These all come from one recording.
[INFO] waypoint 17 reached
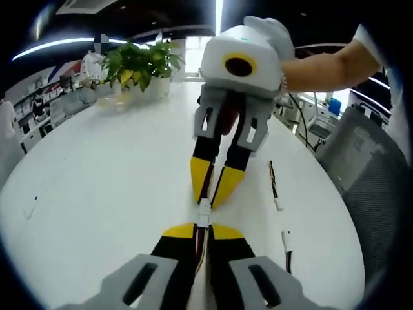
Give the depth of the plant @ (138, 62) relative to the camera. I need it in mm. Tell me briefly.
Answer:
Estimated at 386 mm.
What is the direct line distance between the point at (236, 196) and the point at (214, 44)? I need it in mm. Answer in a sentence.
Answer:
I get 161 mm.
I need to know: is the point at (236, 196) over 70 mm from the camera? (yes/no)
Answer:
yes
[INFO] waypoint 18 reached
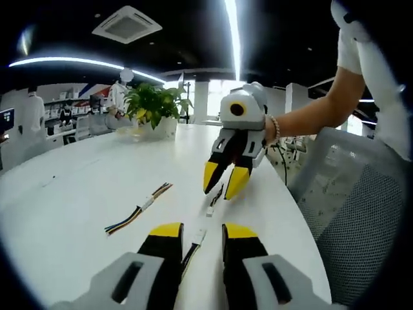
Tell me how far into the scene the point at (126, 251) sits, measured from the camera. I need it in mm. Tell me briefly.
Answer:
107 mm from the camera.
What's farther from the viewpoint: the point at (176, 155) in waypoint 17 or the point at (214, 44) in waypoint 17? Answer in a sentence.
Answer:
It's the point at (176, 155) in waypoint 17.
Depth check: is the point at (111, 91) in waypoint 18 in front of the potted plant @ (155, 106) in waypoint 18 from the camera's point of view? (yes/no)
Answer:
no
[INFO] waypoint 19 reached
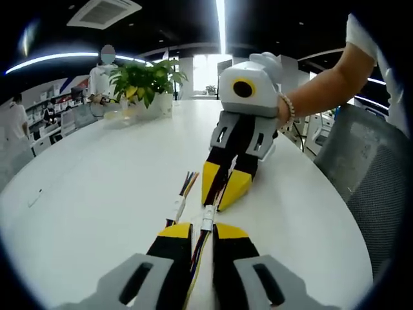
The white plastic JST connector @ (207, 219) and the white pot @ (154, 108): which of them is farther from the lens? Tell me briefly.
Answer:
Looks like the white pot.
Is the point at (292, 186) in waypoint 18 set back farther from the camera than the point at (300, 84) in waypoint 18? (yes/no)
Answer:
no
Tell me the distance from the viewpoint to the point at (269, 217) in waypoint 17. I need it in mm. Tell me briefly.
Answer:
Depth: 135 mm.
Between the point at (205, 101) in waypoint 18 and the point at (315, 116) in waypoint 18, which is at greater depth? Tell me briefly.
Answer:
The point at (205, 101) in waypoint 18, I'd say.
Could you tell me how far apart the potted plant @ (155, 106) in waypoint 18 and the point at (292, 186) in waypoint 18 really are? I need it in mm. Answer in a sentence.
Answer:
That's roughly 657 mm.
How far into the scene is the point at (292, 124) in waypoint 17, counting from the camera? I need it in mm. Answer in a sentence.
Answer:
I'd estimate 2738 mm.
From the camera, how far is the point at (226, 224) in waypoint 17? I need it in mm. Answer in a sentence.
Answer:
The point at (226, 224) in waypoint 17 sits about 130 mm away.
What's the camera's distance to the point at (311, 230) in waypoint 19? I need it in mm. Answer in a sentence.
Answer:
The point at (311, 230) in waypoint 19 sits about 102 mm away.
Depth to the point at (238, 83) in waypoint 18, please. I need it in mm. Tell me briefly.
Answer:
Roughly 4437 mm.
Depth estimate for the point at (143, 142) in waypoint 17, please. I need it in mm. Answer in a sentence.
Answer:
That's 258 mm.
